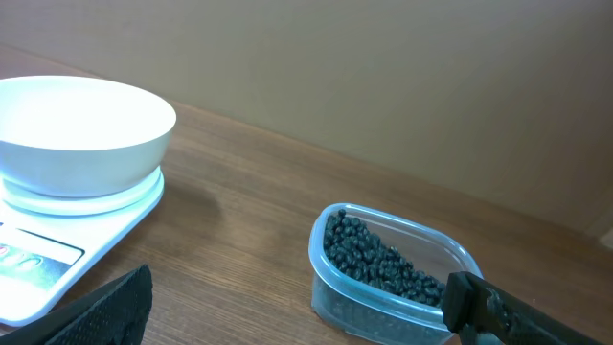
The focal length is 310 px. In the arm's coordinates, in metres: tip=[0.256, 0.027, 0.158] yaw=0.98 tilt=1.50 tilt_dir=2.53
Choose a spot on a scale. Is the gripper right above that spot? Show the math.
Scale: at (60, 231)
Where the gripper would land: below the picture
Gap right in the picture ≈ -0.176 m
Gap up in the picture ≈ 0.138 m
Picture right, in the arm's axes = (cos(yaw), sin(yaw)) = (cos(0.98), sin(0.98)) = (0.557, 0.830)
Picture up, in the arm's axes = (-sin(yaw), cos(yaw)) = (-0.830, 0.557)
Move = gap right * picture right + gap up * picture up = -0.176 * (0.557, 0.830) + 0.138 * (-0.830, 0.557) = (-0.213, -0.069) m
Target = tip + move = (0.256, 0.027) + (-0.213, -0.069) = (0.043, -0.042) m
Distance to move = sqrt((-0.213)^2 + (-0.069)^2) = 0.224 m
Lined up (within 0.02 m)? 0.224 >= 0.02, so no
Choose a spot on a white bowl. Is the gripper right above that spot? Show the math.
White bowl: at (86, 126)
Where the gripper would land: below the picture
Gap right in the picture ≈ -0.230 m
Gap up in the picture ≈ 0.269 m
Picture right, in the arm's axes = (cos(yaw), sin(yaw)) = (cos(0.98), sin(0.98)) = (0.557, 0.830)
Picture up, in the arm's axes = (-sin(yaw), cos(yaw)) = (-0.830, 0.557)
Move = gap right * picture right + gap up * picture up = -0.230 * (0.557, 0.830) + 0.269 * (-0.830, 0.557) = (-0.351, -0.041) m
Target = tip + move = (0.256, 0.027) + (-0.351, -0.041) = (-0.095, -0.014) m
Distance to move = sqrt((-0.351)^2 + (-0.041)^2) = 0.353 m
Lined up (within 0.02 m)? 0.353 >= 0.02, so no
